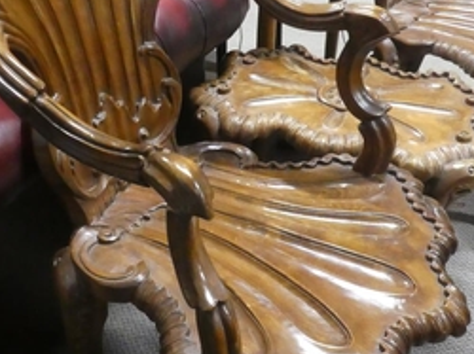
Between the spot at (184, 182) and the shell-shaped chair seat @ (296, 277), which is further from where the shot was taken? shell-shaped chair seat @ (296, 277)
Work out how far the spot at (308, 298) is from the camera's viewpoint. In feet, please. 4.6
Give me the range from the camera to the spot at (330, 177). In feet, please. 5.4
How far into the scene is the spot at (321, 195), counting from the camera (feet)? 5.2
